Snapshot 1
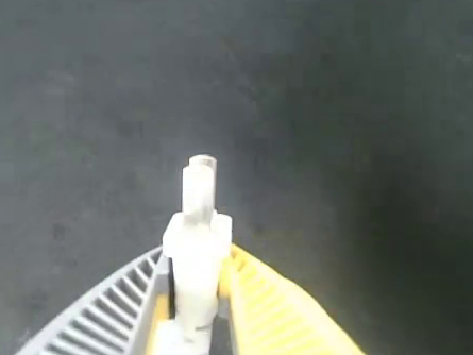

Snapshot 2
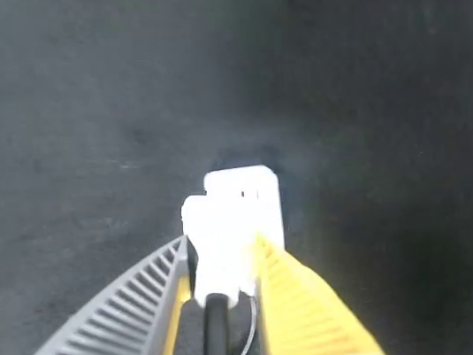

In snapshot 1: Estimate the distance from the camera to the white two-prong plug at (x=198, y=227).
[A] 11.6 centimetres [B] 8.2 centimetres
[A]
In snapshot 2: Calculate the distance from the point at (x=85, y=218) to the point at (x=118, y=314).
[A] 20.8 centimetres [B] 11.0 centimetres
[B]
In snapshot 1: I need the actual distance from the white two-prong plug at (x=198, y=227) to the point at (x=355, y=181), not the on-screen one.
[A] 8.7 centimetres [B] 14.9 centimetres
[A]
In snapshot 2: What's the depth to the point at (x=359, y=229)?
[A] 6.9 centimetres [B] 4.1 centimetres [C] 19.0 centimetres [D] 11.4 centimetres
[C]
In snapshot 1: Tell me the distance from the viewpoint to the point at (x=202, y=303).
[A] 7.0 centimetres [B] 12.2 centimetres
[B]
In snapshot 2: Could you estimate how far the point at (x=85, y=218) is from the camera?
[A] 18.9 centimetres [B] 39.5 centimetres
[A]
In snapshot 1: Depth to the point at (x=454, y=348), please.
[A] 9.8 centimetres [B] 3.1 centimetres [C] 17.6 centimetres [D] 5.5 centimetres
[C]
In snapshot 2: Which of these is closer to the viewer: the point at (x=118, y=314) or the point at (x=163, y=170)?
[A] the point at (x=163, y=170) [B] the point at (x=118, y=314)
[B]
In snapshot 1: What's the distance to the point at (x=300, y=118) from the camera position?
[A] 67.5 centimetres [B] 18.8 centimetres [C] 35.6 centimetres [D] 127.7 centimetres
[B]
